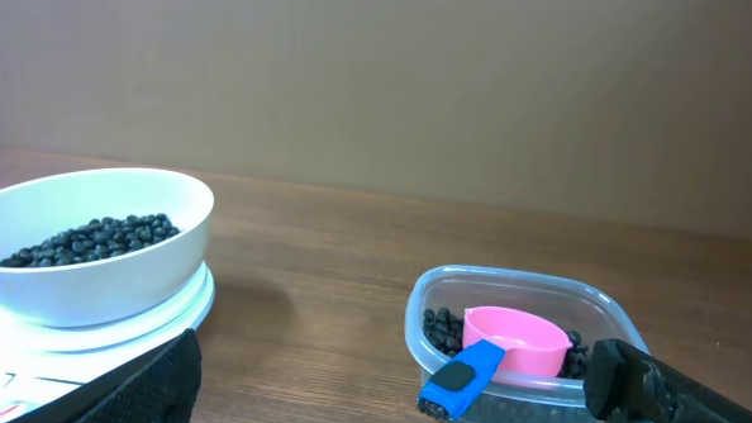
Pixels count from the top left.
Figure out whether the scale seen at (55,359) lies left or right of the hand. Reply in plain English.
Relative to the end effector, the scale falls on the left.
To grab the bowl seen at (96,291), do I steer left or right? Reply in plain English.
In the photo, the bowl seen at (96,291) is found to the left of the gripper.
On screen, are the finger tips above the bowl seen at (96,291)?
No.
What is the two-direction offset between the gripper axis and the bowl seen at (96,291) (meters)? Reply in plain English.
Aligning the claw with the bowl seen at (96,291) in the end effector's frame takes 0.196 m left and 0.087 m down.
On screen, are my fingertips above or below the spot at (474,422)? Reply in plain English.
In the camera image, the fingertips are above the spot at (474,422).
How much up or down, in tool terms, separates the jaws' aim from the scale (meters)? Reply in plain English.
To line the gripper up with the scale in its own frame, it must move 0.138 m down.
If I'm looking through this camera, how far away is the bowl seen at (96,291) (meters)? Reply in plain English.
The bowl seen at (96,291) sits 0.260 m from the camera.
